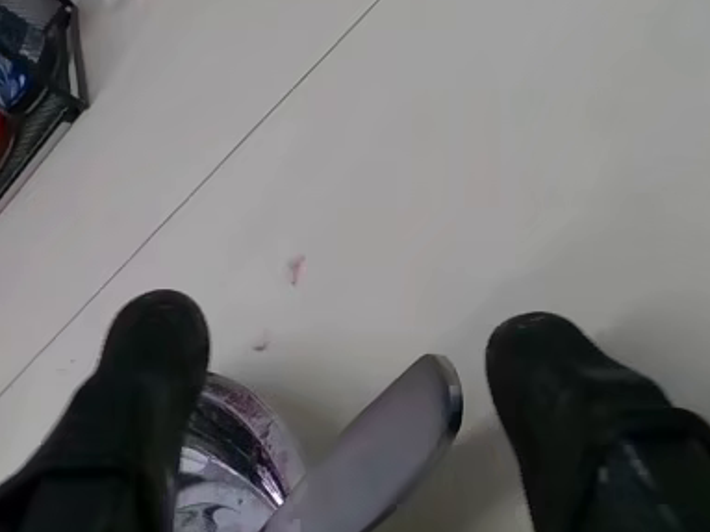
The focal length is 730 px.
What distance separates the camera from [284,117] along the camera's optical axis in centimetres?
24.3

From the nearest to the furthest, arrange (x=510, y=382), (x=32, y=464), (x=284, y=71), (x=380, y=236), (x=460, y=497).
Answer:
(x=32, y=464) → (x=510, y=382) → (x=460, y=497) → (x=380, y=236) → (x=284, y=71)

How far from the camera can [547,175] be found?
0.155 metres

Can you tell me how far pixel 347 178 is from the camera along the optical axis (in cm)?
20.1

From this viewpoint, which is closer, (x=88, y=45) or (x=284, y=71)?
(x=284, y=71)

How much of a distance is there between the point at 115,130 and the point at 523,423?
0.301 metres

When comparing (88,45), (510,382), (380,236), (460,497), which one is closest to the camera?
(510,382)

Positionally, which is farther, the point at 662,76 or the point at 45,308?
the point at 45,308

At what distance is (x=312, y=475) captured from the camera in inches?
4.22

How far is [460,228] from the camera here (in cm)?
16.3

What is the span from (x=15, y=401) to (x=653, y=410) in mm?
257

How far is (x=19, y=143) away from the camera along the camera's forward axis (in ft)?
1.482

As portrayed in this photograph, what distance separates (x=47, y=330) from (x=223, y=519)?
0.169 m

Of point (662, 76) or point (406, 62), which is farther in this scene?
point (406, 62)

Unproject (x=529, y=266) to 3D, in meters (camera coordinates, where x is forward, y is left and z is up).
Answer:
(0.146, -0.033, 0.000)

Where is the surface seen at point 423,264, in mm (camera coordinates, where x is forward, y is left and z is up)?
(164, -15, 0)

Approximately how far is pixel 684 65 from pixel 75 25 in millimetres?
440

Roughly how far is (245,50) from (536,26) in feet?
0.466

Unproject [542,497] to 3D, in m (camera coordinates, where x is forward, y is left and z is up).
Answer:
(0.090, -0.022, -0.028)

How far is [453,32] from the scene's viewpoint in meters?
0.204

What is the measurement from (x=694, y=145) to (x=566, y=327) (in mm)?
54

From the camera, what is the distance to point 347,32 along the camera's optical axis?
0.800 feet

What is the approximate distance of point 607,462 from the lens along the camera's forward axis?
7.8 cm
